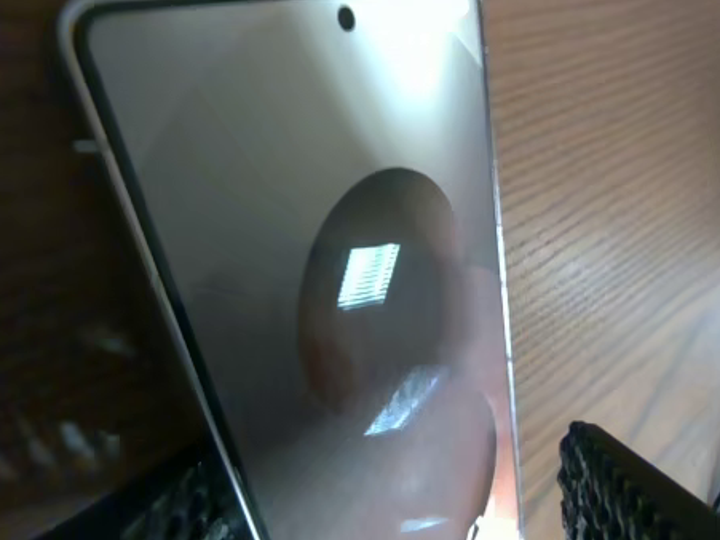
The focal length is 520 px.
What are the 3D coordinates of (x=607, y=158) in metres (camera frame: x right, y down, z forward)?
(0.079, -0.036, 0.159)

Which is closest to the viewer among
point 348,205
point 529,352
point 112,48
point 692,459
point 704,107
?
point 112,48

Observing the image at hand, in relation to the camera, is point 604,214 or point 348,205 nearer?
point 348,205

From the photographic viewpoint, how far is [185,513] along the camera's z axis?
0.079m

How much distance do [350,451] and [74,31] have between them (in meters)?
0.079

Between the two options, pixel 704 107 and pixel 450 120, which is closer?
pixel 450 120

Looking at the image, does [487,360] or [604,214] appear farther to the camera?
[604,214]

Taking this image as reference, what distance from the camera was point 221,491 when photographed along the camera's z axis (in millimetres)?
92

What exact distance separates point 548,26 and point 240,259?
0.337 ft

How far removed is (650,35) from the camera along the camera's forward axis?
15.9 centimetres

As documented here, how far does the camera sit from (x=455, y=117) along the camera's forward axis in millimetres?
106

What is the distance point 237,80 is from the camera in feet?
0.260

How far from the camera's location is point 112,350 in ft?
0.280

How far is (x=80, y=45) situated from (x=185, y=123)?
0.015 m

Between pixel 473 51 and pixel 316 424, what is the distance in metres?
0.080

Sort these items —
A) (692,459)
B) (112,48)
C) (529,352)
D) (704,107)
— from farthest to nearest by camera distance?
(692,459)
(704,107)
(529,352)
(112,48)

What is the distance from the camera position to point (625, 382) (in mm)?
203

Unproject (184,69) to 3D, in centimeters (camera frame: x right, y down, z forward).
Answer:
(-2.5, -2.8, 7.5)

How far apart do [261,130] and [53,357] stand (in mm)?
46

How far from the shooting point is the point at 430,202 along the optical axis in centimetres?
10.4

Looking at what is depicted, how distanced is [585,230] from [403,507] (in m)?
0.102

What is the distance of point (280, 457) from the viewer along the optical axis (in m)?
0.089

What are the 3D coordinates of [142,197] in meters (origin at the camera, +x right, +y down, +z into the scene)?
(-0.029, -0.010, 0.073)
